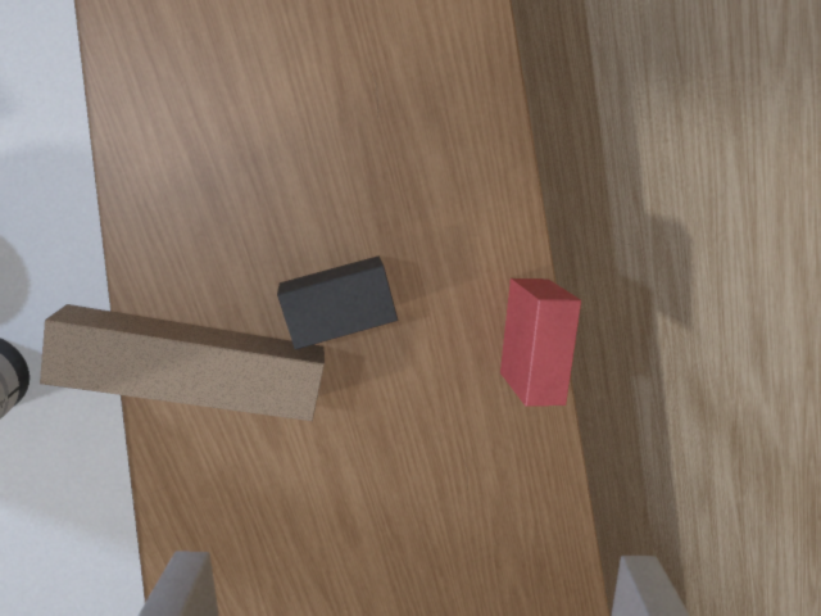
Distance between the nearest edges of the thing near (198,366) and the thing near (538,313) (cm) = 13
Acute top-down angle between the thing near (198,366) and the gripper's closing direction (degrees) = 13
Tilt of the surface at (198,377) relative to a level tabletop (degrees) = 0
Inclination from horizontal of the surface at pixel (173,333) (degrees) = 90
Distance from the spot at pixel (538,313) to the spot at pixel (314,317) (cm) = 14
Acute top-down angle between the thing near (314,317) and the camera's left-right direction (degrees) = 14
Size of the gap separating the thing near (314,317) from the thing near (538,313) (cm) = 8
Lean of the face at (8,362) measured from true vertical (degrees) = 1
